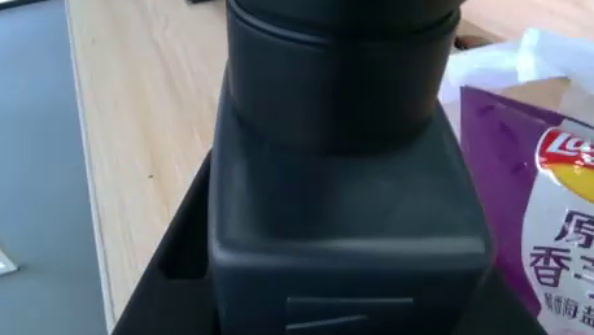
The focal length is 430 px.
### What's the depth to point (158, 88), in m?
0.501 m

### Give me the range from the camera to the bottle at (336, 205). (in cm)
6.2 cm

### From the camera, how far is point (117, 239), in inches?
12.9 in

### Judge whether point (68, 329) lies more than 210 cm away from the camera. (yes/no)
no

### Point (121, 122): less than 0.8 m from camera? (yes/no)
yes

